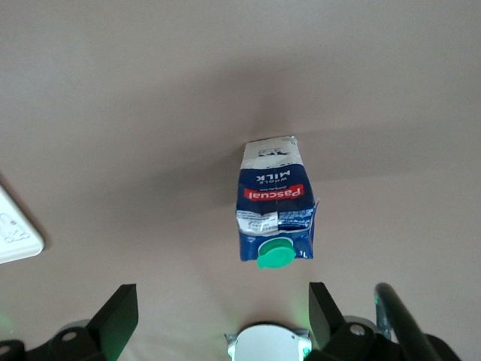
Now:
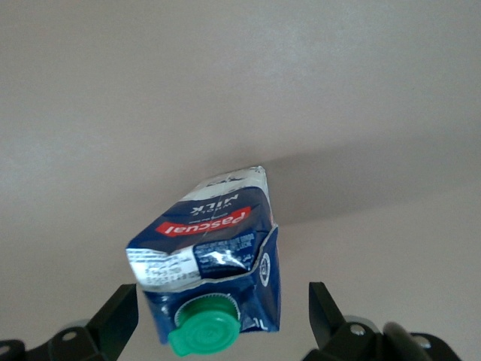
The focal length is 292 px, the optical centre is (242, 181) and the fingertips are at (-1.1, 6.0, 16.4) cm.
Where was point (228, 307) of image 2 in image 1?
[290, 245]
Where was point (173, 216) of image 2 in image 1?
[246, 183]
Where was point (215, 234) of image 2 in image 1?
[286, 204]
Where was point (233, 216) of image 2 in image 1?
[291, 190]
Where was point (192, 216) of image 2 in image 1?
[260, 184]
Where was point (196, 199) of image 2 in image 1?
[255, 168]
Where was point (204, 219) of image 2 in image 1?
[269, 188]
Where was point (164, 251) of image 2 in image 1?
[259, 213]
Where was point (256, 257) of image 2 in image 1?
[311, 220]
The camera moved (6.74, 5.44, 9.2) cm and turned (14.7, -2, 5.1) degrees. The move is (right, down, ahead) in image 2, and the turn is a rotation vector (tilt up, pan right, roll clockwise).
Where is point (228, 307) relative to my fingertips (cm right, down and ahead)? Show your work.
Same point in image 1: (290, 245)
Lens distortion: small
Without the rotation = (290, 245) rotated by (-14.7, 2, -5.1) degrees = (315, 325)
Parallax in x = 315 - 228 = 87 px
Pixels from centre = 315 - 242 = 73 px
Depth = (focal length × move right - pixels from centre × move ahead) / parallax = (292 × 6.74 - 73 × 9.2) / 87 = (1968.08 - 671.6) / 87 = 1296.48 / 87 = 14.9 cm
Right of the camera = (x - centre x) × depth / focal length = (228 - 242) × 14.9 / 292 = -0.7 cm
Down from the camera = (y - centre y) × depth / focal length = (307 - 181) × 14.9 / 292 = 6.4 cm
Offset = (right, down, depth) - fingertips = (-0.7, 6.4, 14.9) - (-1.1, 6.0, 16.4) = (0.4, 0.4, -1.5) cm
If I closed now, would that point be between the fingertips? yes
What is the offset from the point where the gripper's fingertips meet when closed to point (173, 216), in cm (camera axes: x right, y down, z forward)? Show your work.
Same point in image 1: (246, 183)
Lens distortion: small
Without the rotation = (246, 183) rotated by (-14.7, 2, -5.1) degrees = (260, 259)
Parallax in x = 260 - 173 = 87 px
Pixels from centre = 260 - 242 = 18 px
Depth = (focal length × move right - pixels from centre × move ahead) / parallax = (292 × 6.74 - 18 × 9.2) / 87 = (1968.08 - 165.6) / 87 = 1802.48 / 87 = 20.7 cm
Right of the camera = (x - centre x) × depth / focal length = (173 - 242) × 20.7 / 292 = -4.9 cm
Down from the camera = (y - centre y) × depth / focal length = (216 - 181) × 20.7 / 292 = 2.5 cm
Offset = (right, down, depth) - fingertips = (-4.9, 2.5, 20.7) - (-1.1, 6.0, 16.4) = (-3.8, -3.5, 4.3) cm
If I closed now, would that point be between the fingertips? no
